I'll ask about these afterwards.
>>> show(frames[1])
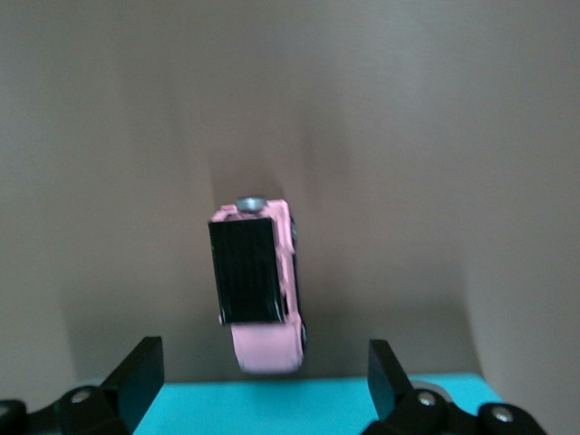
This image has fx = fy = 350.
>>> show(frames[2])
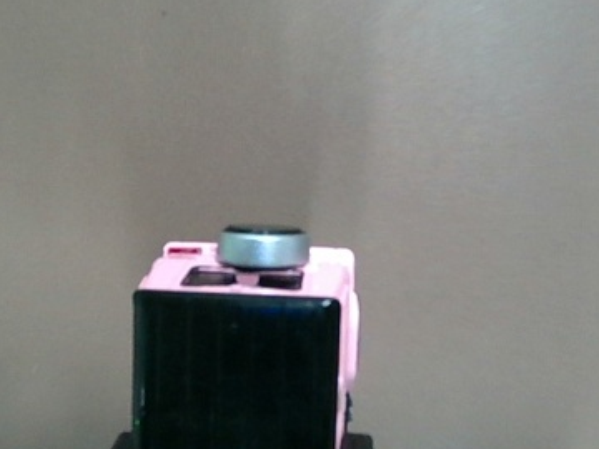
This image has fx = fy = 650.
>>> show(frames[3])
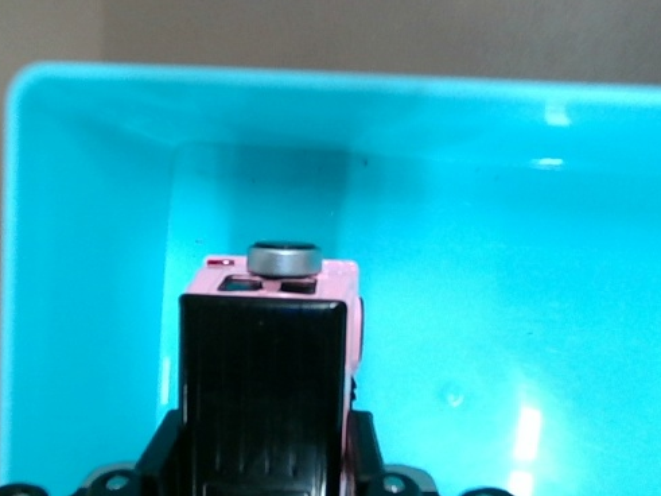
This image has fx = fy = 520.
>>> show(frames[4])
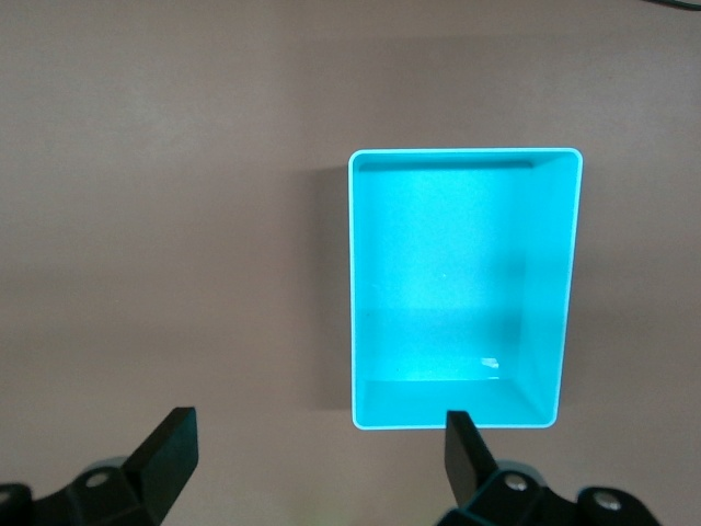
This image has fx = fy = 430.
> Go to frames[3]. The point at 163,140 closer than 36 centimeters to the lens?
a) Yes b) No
a)
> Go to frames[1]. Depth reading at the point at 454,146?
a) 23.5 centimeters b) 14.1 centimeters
a)
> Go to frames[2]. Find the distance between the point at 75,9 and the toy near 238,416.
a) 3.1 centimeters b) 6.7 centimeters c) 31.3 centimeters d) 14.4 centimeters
d)
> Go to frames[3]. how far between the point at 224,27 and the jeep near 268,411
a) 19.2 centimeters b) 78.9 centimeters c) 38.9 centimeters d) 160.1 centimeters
a)
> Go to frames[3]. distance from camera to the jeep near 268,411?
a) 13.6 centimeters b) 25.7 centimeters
a)
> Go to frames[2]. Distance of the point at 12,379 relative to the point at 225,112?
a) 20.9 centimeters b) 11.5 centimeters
b)
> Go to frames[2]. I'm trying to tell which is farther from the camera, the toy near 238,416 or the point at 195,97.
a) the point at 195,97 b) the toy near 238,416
a)
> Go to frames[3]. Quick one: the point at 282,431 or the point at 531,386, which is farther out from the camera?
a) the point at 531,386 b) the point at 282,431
a)
